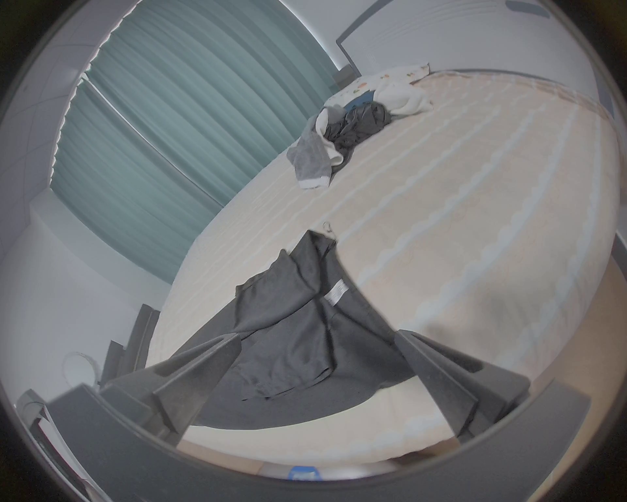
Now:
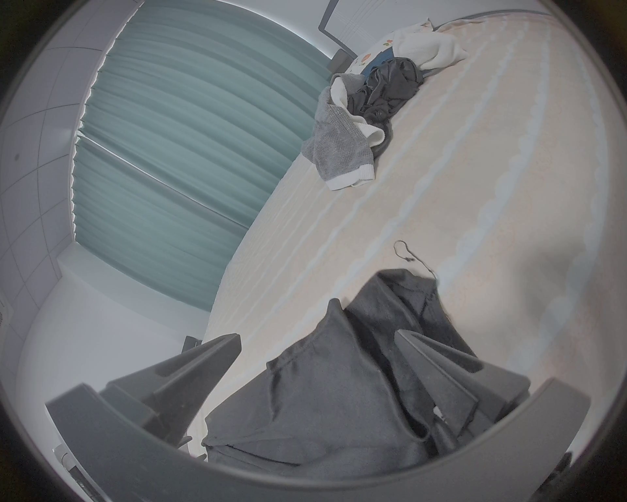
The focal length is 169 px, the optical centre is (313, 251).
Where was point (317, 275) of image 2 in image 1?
[278, 240]
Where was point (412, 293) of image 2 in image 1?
[322, 244]
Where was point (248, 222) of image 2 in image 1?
[223, 200]
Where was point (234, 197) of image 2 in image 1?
[215, 174]
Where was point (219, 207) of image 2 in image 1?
[199, 180]
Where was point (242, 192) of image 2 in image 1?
[224, 170]
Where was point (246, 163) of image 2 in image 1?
[234, 144]
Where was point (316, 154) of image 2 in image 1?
[296, 161]
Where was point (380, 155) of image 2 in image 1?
[337, 171]
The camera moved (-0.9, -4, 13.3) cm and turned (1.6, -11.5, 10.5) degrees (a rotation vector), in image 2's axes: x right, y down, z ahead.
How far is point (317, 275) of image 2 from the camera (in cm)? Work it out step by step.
Match in image 1: (278, 240)
Lens distortion: small
Corrected for the turn = (278, 240) rotated by (-1.6, 11.5, -10.5) degrees = (311, 248)
Disparity in y = 248 - 275 = -27 px
Pixels from centre = 248 - 251 = -3 px
Depth = (focal length * move down - pixels from centre * move ahead) / disparity = (169 * (-4) - (-3) * 13.3) / (-27) = (-676 - (-39.9)) / (-27) = -636.1 / (-27) = 23.6 cm
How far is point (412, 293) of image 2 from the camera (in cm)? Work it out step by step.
Match in image 1: (322, 244)
Lens distortion: too large to triangulate
Estimated depth ~ 10.9 cm
